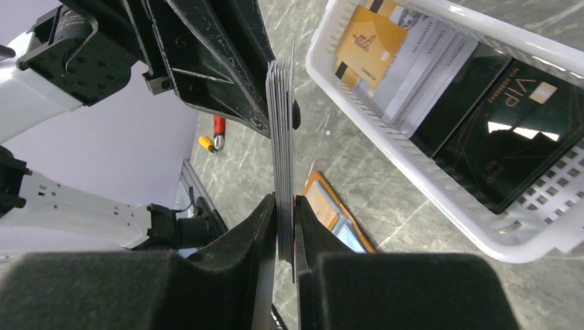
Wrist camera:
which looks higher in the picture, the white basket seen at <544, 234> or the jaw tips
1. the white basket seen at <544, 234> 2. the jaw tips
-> 2. the jaw tips
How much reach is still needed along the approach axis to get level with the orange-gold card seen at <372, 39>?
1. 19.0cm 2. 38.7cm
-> 1. 19.0cm
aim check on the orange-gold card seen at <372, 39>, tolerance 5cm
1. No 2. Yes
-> 1. No
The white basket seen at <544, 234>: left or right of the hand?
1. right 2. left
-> 1. right
